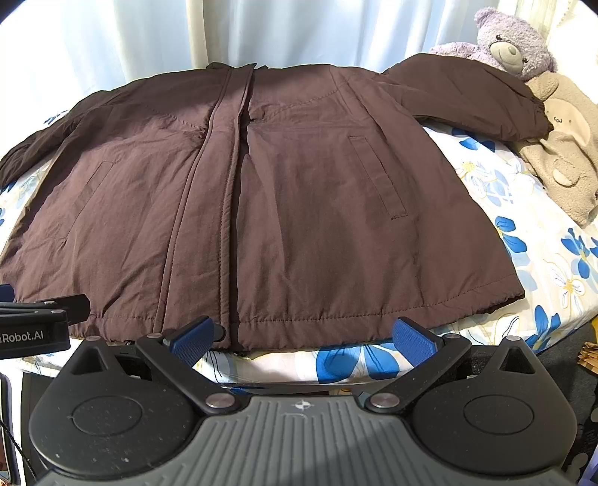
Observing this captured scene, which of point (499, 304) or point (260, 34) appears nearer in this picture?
point (499, 304)

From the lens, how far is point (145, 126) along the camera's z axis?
0.37 metres

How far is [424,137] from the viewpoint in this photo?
33.2 centimetres

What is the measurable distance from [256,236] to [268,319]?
80 millimetres

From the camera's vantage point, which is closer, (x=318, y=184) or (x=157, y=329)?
(x=157, y=329)

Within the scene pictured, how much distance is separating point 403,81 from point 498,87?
196 mm

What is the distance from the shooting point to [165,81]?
1.521ft

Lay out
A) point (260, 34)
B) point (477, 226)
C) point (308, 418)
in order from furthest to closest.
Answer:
point (260, 34) > point (477, 226) > point (308, 418)

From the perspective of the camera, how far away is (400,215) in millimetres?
264

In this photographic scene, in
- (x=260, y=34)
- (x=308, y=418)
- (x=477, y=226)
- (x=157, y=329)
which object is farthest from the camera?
(x=260, y=34)

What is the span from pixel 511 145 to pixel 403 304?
1.436 ft

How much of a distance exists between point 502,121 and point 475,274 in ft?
1.15

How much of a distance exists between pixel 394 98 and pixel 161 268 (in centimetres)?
42.3

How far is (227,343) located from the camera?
0.654ft

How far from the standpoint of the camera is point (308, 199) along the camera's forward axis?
10.92 inches

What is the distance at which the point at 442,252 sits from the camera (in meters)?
0.24

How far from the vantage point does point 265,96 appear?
0.42m

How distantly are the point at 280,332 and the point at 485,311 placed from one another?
185mm

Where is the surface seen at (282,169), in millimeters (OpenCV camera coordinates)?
(-23, -97, 302)

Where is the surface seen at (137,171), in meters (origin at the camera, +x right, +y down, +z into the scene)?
(-0.214, -0.109, 0.303)

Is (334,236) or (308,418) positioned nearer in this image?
(308,418)

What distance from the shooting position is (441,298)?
0.22 m

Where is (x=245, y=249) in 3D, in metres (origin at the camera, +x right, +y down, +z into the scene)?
(-0.052, -0.005, 0.246)
